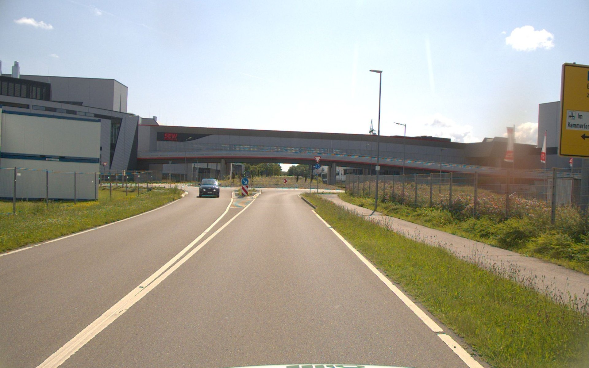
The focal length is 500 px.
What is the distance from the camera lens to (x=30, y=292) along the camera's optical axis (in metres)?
6.54

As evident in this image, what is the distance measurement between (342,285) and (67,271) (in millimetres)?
4443

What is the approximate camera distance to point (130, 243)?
11.5m

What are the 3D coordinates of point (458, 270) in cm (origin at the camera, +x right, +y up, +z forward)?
(251, -134, 780)

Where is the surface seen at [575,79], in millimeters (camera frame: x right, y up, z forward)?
(7114, 2501, 12784)

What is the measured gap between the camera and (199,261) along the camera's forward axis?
9297 mm

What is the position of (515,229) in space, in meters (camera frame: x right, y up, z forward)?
(5.59, -1.20, 12.84)

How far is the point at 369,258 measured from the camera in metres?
9.68

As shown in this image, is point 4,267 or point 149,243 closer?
point 4,267

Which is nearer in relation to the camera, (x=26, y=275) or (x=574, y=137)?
(x=26, y=275)

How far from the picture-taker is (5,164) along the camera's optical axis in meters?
32.6

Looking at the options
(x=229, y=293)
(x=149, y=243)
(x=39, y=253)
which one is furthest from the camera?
(x=149, y=243)

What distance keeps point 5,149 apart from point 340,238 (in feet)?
93.2

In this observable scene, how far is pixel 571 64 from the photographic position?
12.8 meters

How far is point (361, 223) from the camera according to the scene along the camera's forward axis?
1647 cm

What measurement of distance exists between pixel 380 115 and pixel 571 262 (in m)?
20.6

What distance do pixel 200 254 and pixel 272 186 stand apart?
5710 centimetres

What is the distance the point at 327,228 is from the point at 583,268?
25.7 feet

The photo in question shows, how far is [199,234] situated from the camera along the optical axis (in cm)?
1380

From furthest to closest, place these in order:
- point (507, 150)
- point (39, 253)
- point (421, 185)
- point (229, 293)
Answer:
point (507, 150) > point (421, 185) > point (39, 253) > point (229, 293)

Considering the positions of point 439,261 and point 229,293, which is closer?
point 229,293

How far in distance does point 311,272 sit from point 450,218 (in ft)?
38.7

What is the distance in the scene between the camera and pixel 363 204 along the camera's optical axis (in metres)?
32.6
